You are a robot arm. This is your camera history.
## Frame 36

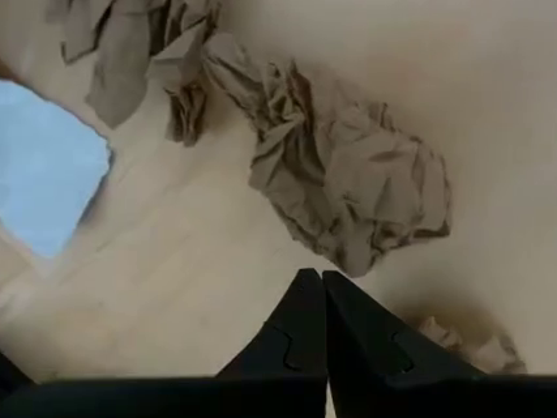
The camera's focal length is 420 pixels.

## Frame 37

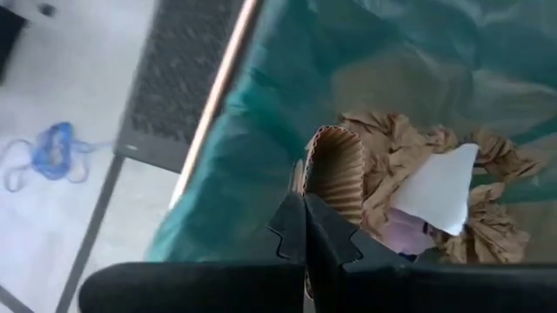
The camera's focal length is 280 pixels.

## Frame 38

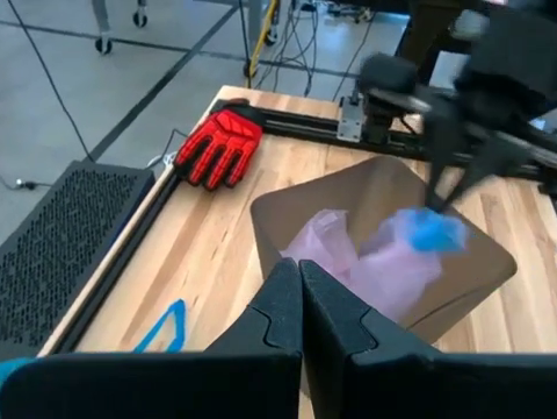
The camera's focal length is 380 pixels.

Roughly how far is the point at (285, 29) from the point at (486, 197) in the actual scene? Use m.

Roughly 2.876m

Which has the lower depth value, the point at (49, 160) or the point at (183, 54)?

The point at (49, 160)

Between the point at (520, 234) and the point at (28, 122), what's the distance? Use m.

Roughly 2.599m

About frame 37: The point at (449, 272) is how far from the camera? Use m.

Roughly 0.035m

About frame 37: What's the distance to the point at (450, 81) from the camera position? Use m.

Roughly 0.150m

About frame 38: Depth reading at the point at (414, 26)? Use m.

Roughly 0.564m

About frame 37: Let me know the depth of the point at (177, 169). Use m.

Roughly 0.614m

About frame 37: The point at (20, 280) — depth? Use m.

Roughly 1.481m

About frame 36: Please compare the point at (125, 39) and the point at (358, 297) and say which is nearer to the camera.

The point at (358, 297)

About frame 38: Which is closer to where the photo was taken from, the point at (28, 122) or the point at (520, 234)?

The point at (520, 234)

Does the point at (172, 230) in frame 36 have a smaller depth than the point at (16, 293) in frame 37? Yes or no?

Yes

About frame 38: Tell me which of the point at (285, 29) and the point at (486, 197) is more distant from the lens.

The point at (285, 29)

